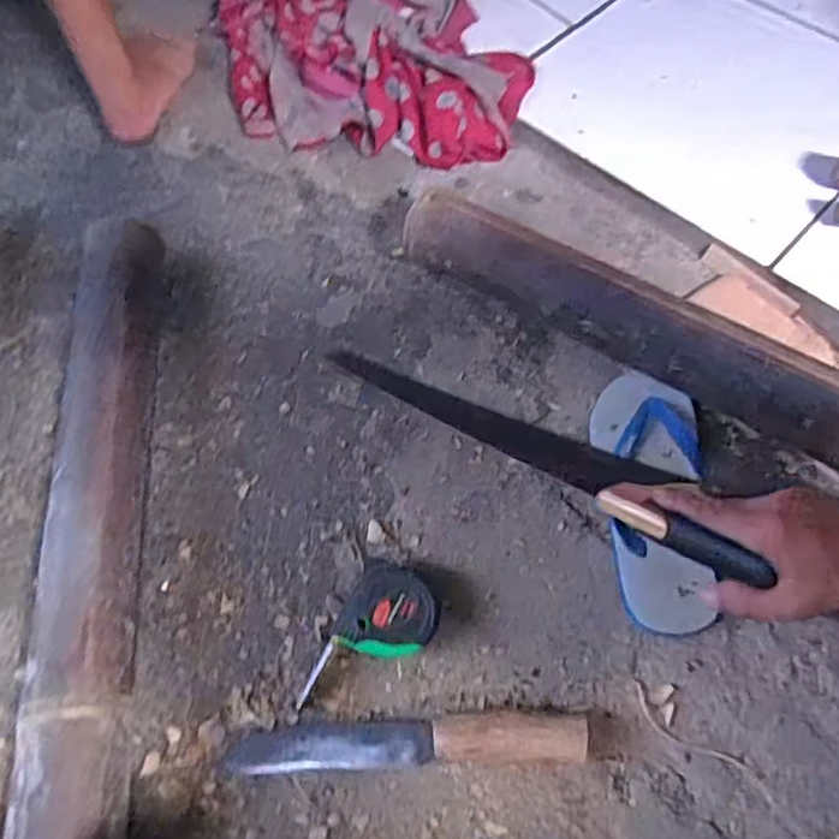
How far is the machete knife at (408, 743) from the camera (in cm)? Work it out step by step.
Edge pixels: (233, 750), (589, 733)
True span across the line of sight: about 28.6 cm
Span in pixels = sqrt((589 - 233)^2 + (750 - 733)^2) = 356 px
Focal length: about 680 px
Depth = focal length * true span / span in pixels = 680 * 28.6 / 356 = 54.6 cm
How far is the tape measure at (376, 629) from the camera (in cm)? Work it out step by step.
Edge pixels: (394, 562), (298, 710)
True span across the line of sight: about 15.0 cm
Span in pixels = sqrt((394 - 298)^2 + (710 - 562)^2) = 176 px
Depth = focal length * true span / span in pixels = 680 * 15.0 / 176 = 58.0 cm
